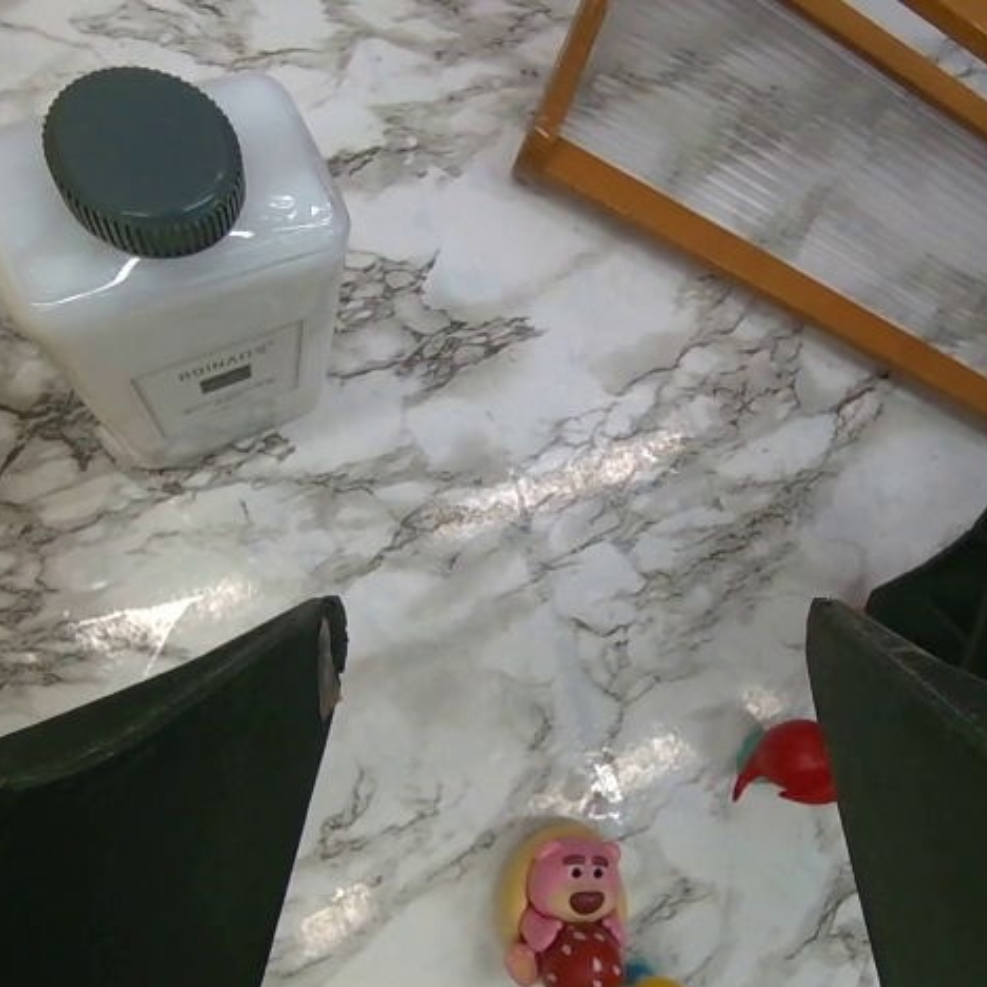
The estimated depth of the black cap at pixel column 142, row 146 from the camera is 6.4in.
The red toy at pixel column 786, row 756 lies ahead of the gripper tips, along the gripper axis, by 2.6in.
The red toy at pixel column 786, row 756 lies to the gripper's right.
To be in line with the black cap at pixel column 142, row 146, the fingertips should slide 3.4in to the left.
